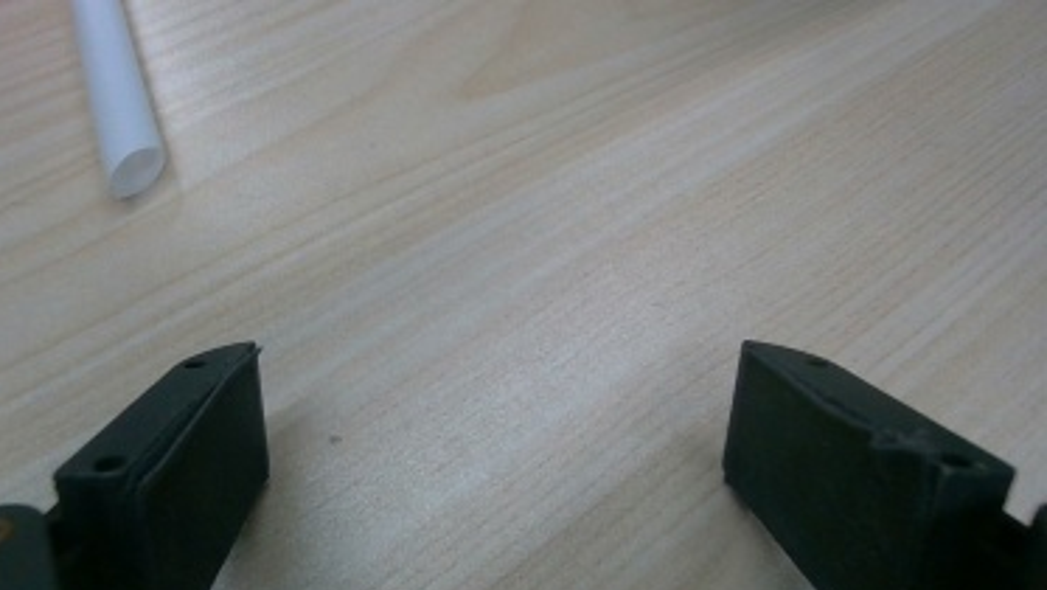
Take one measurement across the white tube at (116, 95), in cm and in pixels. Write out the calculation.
Real size ~ 1.1 cm
Opposite edges: (92, 101), (144, 90)
Apparent size = sqrt((144 - 92)**2 + (101 - 90)**2) = 53 px
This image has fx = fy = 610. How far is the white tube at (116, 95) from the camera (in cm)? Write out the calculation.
Distance from the camera = focal length * real size / apparent size = 610 * 1.1 / 53 = 12.7 cm
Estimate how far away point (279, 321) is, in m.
0.115
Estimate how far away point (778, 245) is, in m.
0.127
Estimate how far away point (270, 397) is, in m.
0.108
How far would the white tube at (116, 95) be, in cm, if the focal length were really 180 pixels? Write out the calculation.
Distance from the camera = focal length * real size / apparent size = 180 * 1.1 / 53 = 3.7 cm
